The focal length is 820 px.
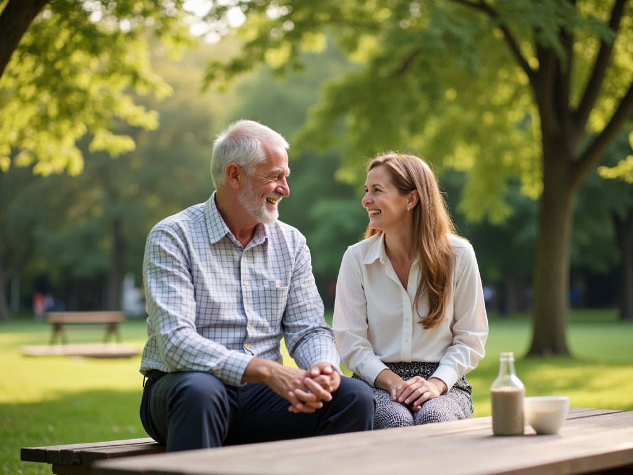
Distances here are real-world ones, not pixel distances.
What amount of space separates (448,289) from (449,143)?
14.2m

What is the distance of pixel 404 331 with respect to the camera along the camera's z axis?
14.5ft

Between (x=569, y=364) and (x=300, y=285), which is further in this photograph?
(x=569, y=364)

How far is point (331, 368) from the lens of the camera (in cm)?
356

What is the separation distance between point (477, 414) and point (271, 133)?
4.98 meters

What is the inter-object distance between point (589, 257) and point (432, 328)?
113 feet

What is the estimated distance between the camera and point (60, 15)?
9.98 m

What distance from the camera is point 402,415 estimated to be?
12.9 feet

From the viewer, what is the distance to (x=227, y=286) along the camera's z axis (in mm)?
3971

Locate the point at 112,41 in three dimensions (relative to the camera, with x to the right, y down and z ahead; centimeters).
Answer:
(-285, -275, 1148)

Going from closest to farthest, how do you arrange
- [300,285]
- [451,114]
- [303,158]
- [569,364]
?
[300,285]
[569,364]
[451,114]
[303,158]

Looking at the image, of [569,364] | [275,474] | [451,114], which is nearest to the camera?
[275,474]

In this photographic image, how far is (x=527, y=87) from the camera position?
1730cm

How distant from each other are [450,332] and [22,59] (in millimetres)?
8195

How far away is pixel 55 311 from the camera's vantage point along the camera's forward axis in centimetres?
5778

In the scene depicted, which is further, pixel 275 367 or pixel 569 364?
pixel 569 364

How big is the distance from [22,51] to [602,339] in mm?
15986

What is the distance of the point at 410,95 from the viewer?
50.5 ft

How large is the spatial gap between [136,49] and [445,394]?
9344mm

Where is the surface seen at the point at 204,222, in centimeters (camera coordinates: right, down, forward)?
(-56, -7, 408)

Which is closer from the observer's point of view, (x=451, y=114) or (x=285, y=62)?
(x=285, y=62)

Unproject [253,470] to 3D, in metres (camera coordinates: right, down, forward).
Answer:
(-0.17, 0.63, 2.21)

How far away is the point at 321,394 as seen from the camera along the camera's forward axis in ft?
11.4
